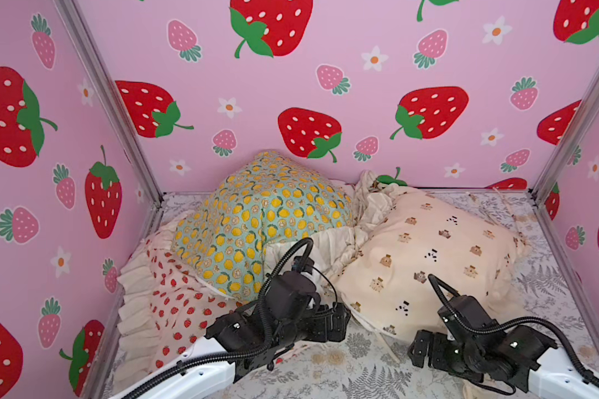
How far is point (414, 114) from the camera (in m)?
1.092
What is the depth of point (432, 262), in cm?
92.4
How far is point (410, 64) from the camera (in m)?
0.971
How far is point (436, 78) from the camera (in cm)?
99.6
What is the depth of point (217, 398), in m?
0.861
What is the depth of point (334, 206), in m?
0.967
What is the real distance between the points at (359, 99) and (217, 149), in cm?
42.8
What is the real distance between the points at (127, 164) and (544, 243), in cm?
119.3
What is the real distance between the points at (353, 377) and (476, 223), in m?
0.503
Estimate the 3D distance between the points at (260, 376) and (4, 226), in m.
0.557
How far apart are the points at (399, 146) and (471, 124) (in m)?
0.202
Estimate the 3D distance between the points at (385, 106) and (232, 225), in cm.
51.9
